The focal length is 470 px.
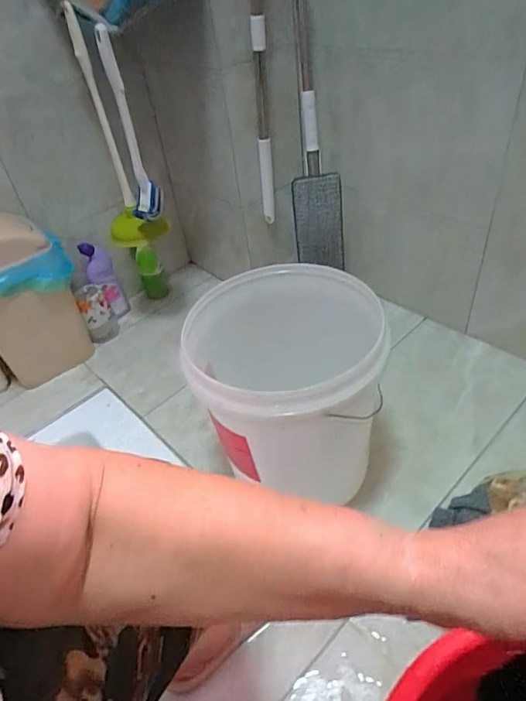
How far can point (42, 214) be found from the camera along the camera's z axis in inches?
41.84

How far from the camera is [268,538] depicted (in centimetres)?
28.0

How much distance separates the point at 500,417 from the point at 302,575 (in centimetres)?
90.6

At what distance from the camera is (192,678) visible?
67.8 cm

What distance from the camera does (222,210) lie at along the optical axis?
1227mm

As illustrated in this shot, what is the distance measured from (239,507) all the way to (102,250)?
3.365 ft

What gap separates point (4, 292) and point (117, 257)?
37.4cm

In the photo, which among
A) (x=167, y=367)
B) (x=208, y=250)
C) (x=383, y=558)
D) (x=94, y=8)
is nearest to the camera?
(x=383, y=558)

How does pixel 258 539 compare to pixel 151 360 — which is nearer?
pixel 258 539

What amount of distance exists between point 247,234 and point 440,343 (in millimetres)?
585

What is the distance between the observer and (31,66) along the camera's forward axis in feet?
2.78

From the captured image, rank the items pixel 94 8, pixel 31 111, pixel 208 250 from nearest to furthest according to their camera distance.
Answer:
pixel 94 8, pixel 31 111, pixel 208 250

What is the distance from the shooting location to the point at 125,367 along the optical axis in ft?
3.90

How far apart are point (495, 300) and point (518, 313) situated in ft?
0.22

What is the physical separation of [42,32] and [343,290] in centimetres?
67.1

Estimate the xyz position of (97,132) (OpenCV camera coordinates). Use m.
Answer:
(-0.330, -0.435, 0.945)

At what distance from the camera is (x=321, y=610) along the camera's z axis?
283 millimetres

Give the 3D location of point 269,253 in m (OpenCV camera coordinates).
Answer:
(0.018, -0.271, 1.319)

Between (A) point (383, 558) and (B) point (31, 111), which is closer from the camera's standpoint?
(A) point (383, 558)

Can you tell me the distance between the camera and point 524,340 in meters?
1.10

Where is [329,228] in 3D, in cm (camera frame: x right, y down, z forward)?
(19.7, -36.3, 140.9)

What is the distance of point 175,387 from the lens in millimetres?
1110

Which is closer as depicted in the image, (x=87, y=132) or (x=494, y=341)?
(x=87, y=132)
